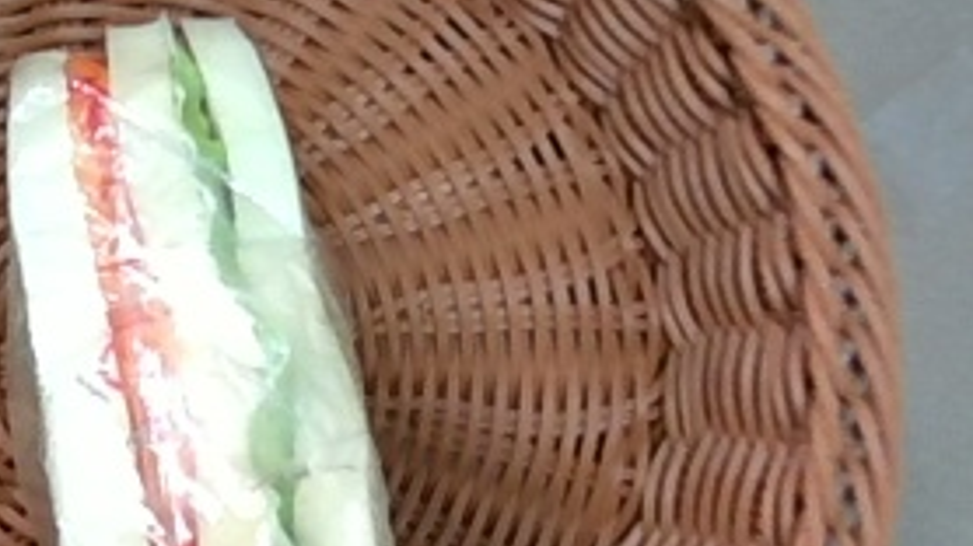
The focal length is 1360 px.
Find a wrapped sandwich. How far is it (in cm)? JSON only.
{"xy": [201, 435], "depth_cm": 19.6}
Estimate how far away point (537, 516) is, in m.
0.28
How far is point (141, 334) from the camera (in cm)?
20.5
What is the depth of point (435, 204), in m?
0.28
